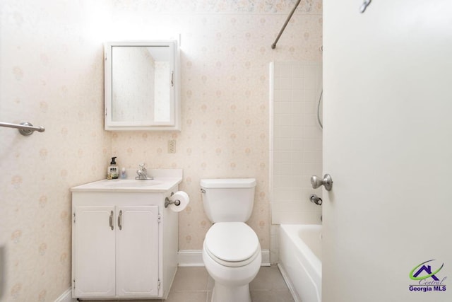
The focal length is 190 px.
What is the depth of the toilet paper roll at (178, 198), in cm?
131.8
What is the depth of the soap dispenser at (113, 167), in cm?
160.0
